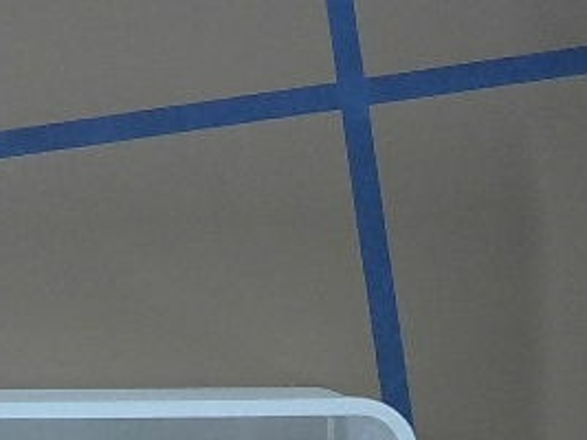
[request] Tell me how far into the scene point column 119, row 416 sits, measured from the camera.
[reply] 35.7cm
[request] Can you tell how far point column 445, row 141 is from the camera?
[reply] 36.5cm
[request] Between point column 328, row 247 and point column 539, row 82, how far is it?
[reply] 9.4cm
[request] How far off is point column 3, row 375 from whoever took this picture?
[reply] 35.8cm
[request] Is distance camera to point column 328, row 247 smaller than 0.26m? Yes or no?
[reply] no
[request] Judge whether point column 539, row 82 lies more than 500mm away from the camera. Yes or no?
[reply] no
